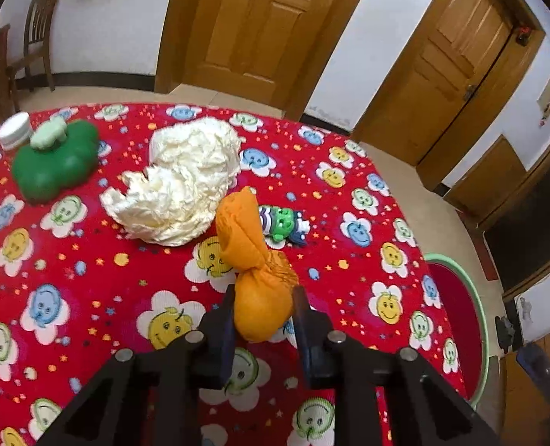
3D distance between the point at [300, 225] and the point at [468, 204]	2536 mm
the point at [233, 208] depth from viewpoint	103 mm
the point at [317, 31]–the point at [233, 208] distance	1547 mm
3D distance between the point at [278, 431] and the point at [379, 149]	2053 mm
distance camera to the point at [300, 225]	176 mm
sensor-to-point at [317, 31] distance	1086 mm
